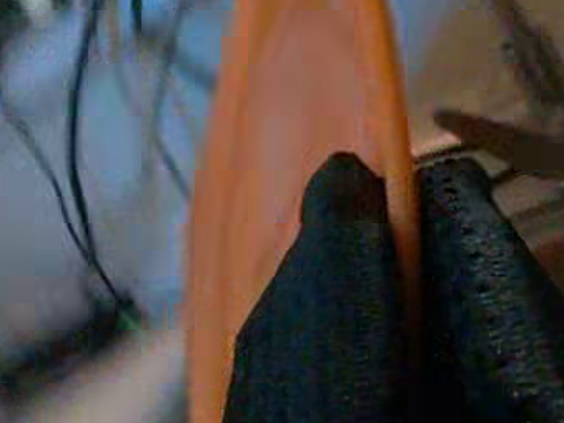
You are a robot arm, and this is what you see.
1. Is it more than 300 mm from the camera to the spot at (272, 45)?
no
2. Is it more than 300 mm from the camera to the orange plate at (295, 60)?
no
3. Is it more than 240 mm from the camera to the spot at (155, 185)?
yes
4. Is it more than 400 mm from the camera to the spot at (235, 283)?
no
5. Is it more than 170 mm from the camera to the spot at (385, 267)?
no
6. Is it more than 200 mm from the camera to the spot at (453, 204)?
no
